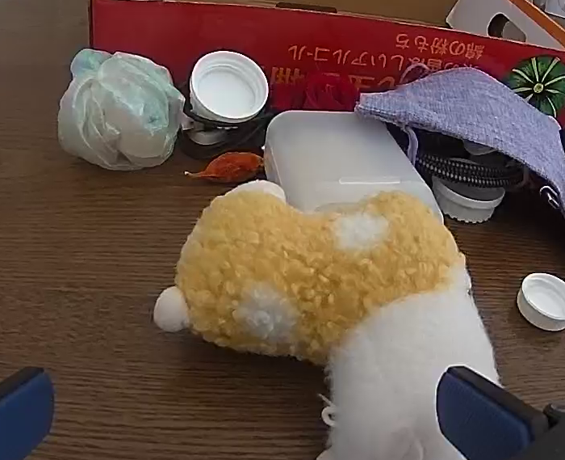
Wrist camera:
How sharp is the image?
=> The image is slightly soft and grainy, but the objects are still clear.
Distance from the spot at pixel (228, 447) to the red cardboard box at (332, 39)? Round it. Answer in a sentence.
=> Measured in 3D, the distance from the red cardboard box at (332, 39) to the spot at pixel (228, 447) is 24 cm.
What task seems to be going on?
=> The gripper seems to be reaching for a plush toy on a cluttered table.
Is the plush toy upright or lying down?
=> lying down
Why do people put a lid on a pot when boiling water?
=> The lid traps heat, so the water boils faster.
